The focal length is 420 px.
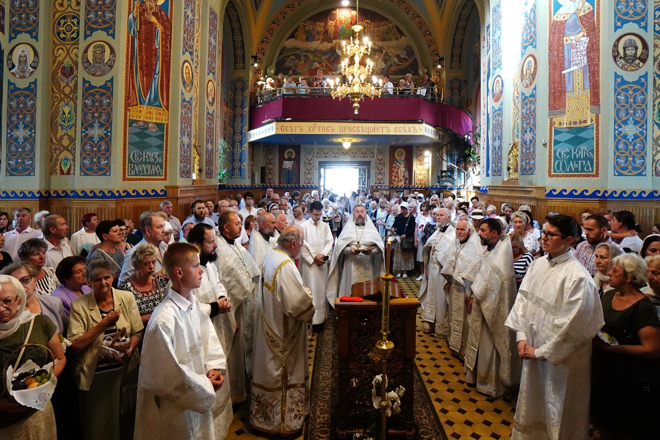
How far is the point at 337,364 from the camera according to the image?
16.6 ft

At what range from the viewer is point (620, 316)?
9.12 feet

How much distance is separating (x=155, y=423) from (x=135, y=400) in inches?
38.2

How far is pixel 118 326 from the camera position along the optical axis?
2.76 meters

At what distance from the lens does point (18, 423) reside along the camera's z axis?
2227 mm

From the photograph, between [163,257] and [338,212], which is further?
[338,212]

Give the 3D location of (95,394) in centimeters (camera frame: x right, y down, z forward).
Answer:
(-157, 117, 276)

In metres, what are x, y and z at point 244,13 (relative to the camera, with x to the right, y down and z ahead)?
(-3.49, -8.42, 17.32)

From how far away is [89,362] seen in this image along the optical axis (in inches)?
105

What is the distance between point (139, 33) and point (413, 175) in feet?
49.9

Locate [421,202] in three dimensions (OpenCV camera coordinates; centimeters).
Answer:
(314, -60, 1433)

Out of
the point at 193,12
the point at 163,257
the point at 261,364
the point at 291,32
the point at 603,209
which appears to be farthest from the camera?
the point at 291,32

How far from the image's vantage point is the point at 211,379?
242 cm

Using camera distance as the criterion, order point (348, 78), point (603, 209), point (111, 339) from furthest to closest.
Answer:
point (348, 78) > point (603, 209) > point (111, 339)

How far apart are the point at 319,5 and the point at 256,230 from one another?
59.5 feet

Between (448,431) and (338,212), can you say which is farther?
(338,212)

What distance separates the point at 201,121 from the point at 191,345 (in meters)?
9.38

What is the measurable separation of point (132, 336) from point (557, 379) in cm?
290

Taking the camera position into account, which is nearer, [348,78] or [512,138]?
[512,138]

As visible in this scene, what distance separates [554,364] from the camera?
272cm

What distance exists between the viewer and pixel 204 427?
2424 mm

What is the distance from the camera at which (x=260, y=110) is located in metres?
17.9

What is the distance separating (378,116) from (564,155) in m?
9.30
